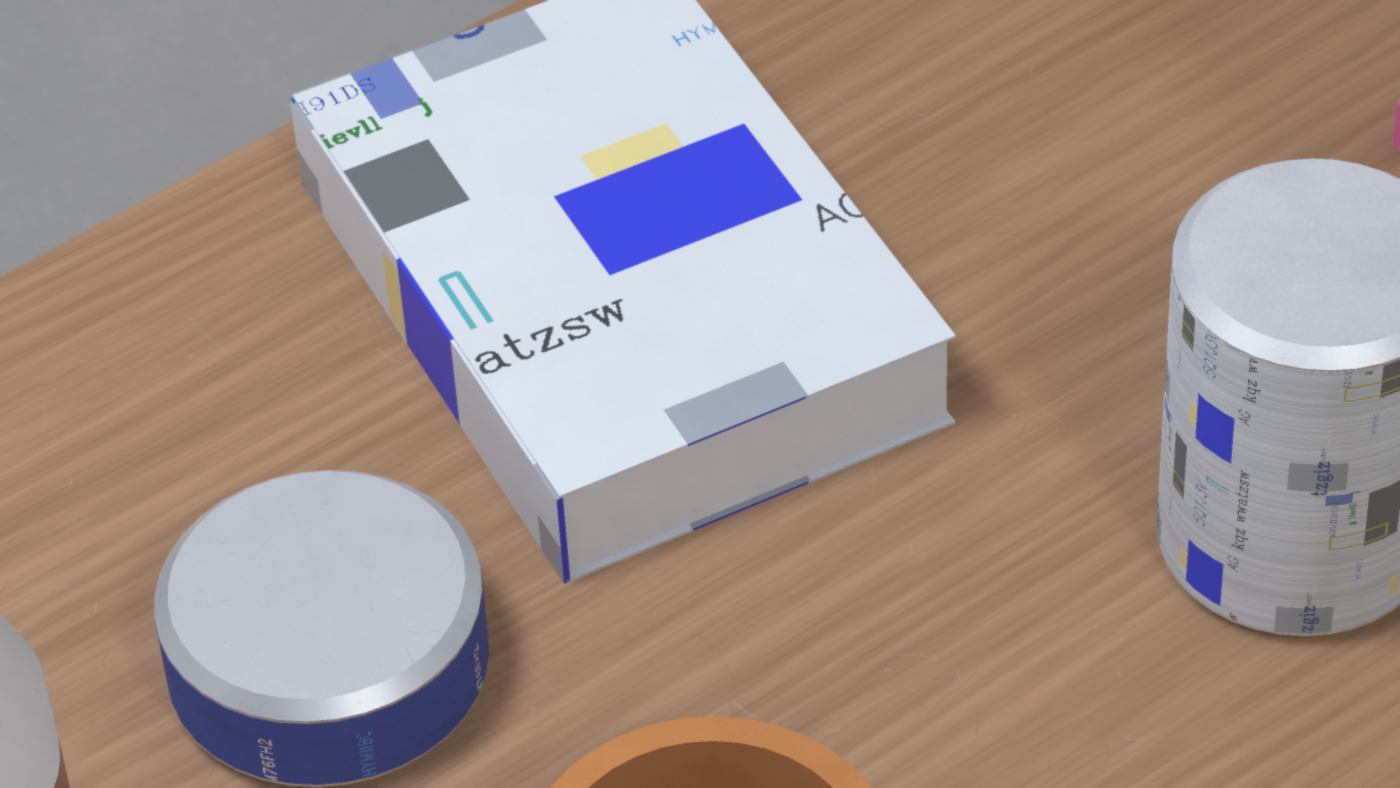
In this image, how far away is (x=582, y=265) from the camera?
1224 mm

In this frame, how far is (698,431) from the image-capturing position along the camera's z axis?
1180mm

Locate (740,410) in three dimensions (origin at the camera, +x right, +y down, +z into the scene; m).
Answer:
(0.011, 0.004, 1.185)

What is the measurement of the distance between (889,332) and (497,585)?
0.126 metres

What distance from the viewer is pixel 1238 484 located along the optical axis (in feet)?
3.711

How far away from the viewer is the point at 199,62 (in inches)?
101.32

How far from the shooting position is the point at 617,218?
4.054 ft

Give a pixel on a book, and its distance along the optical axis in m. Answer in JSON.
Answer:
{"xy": [621, 270], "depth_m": 1.222}

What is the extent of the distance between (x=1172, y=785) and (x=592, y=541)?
16.9 centimetres

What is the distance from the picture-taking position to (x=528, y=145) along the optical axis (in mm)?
1257

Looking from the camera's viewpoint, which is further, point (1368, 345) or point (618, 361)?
point (618, 361)

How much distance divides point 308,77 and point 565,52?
1.295 metres

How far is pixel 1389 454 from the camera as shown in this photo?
1.119m

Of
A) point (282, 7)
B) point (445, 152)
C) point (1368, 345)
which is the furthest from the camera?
point (282, 7)

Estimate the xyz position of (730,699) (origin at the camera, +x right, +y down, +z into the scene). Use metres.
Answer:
(0.008, 0.080, 1.163)

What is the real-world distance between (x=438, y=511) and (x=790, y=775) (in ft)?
0.431

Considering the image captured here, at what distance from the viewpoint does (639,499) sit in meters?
1.187

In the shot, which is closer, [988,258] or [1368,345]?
[1368,345]
